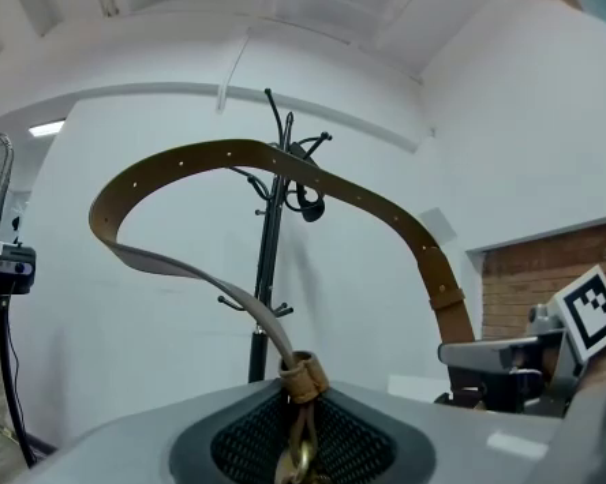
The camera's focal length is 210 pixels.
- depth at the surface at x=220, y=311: 75.5 centimeters
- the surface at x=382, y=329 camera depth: 92.8 centimeters
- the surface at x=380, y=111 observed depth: 127.9 centimeters
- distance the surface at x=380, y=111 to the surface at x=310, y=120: 51.6 centimeters
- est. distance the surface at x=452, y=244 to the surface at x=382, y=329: 67.0 centimeters
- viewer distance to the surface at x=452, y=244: 108.6 centimeters
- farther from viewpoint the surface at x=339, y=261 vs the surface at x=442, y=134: The surface at x=442, y=134
